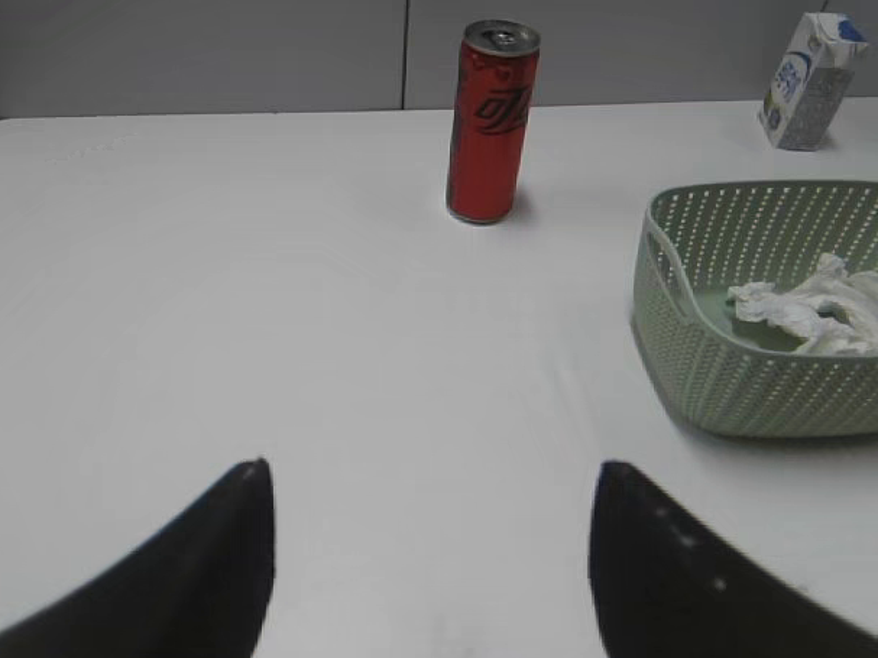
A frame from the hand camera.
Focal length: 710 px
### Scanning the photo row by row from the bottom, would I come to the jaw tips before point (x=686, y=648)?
No.

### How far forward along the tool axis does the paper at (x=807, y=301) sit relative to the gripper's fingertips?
~13.6 inches.

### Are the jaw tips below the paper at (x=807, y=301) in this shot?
Yes.

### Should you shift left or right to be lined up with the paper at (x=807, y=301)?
Right.

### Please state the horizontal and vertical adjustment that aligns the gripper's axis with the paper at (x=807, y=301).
9.9 inches right; 3.0 inches down.

